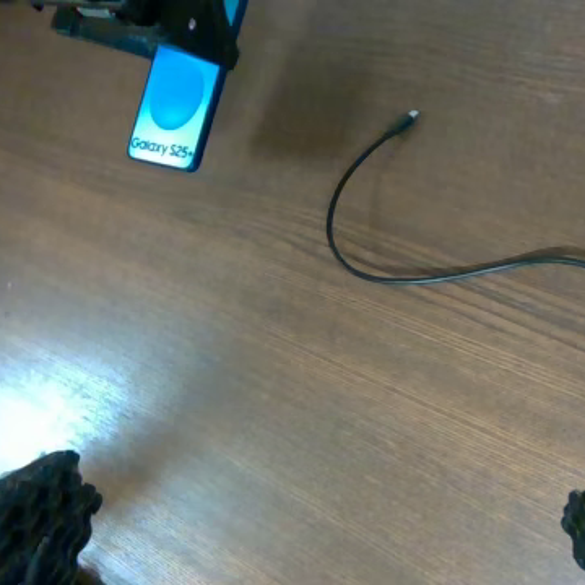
<question>From the tips of the fingers, how far forward along the approach axis is the charger seen at (584, 264)?
1: 25.6 centimeters
2: 12.2 centimeters
3: 5.9 centimeters
4: 53.4 centimeters</question>
<answer>1</answer>
<question>To get my fingers lined up with the charger seen at (584, 264), which way and how far do I move sideways?
1: 16.2 centimeters left
2: 16.2 centimeters right</question>
<answer>2</answer>
